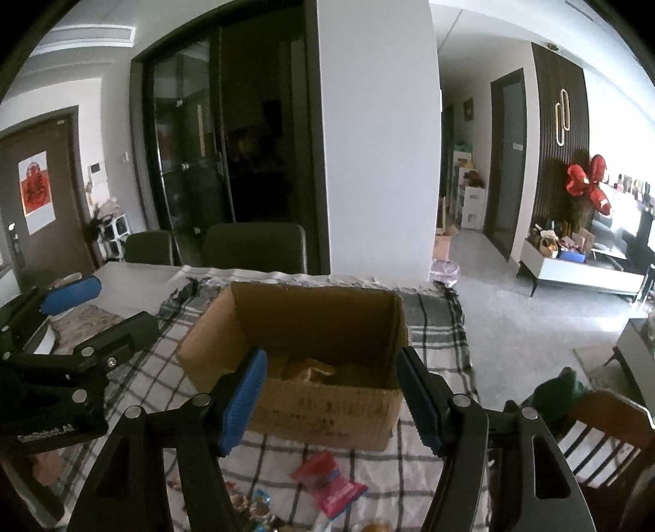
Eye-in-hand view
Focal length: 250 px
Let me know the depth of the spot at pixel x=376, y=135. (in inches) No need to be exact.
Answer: 43
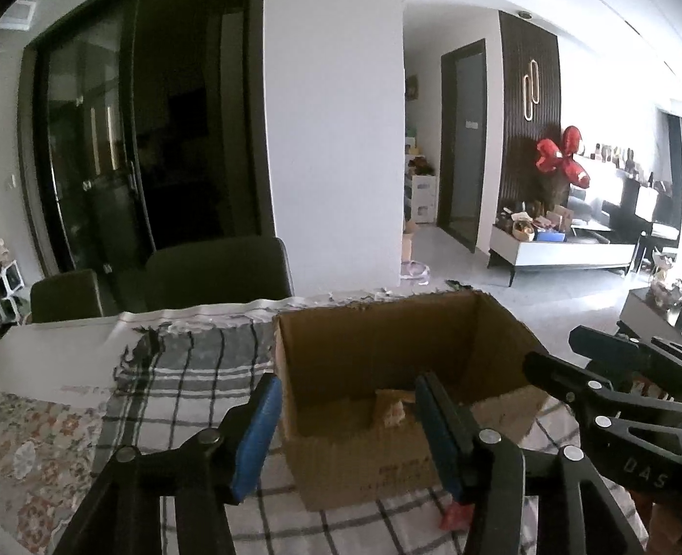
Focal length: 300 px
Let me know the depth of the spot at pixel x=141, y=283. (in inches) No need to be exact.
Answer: 57
